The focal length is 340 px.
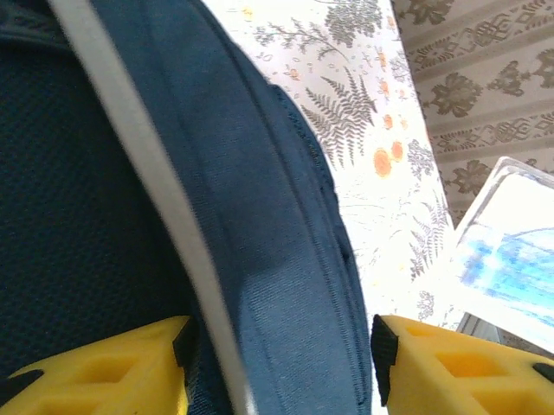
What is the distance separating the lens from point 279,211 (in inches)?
4.26

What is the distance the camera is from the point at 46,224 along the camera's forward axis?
0.261 ft

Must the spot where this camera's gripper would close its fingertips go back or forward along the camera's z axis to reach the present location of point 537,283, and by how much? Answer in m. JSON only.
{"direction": "forward", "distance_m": 0.090}

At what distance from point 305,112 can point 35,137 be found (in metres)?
0.268

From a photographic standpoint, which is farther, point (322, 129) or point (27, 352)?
point (322, 129)

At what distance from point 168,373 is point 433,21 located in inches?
22.44

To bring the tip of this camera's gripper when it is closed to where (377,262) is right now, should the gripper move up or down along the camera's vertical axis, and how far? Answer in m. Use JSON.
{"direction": "down", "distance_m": 0.029}

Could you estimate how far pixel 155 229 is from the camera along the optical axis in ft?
0.297

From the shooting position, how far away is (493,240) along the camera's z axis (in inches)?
7.32

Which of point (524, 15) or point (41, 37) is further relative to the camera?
point (524, 15)

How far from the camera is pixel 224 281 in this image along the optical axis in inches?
3.36

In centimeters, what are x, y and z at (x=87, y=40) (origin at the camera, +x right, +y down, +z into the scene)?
(-4.6, -4.0, 8.0)

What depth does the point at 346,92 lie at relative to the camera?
0.369 metres

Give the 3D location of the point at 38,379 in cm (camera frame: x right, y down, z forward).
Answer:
(-4.4, 3.1, 6.1)

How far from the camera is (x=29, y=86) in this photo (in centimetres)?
8.3

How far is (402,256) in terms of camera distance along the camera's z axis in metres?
0.428

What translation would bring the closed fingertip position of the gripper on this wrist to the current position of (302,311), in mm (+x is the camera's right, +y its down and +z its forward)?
(5, -1, 13)

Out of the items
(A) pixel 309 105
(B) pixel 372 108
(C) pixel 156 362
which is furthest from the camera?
(B) pixel 372 108

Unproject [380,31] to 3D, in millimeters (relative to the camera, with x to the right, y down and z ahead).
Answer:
(126, -222, 420)

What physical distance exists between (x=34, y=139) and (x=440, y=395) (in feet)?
0.337

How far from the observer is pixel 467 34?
463mm

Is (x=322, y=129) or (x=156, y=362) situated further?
(x=322, y=129)

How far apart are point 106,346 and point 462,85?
56.6 centimetres

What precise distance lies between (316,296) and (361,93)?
0.328 meters

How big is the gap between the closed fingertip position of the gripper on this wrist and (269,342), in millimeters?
6

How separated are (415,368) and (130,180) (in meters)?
0.080

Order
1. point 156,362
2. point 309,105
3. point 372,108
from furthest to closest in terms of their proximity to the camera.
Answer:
1. point 372,108
2. point 309,105
3. point 156,362
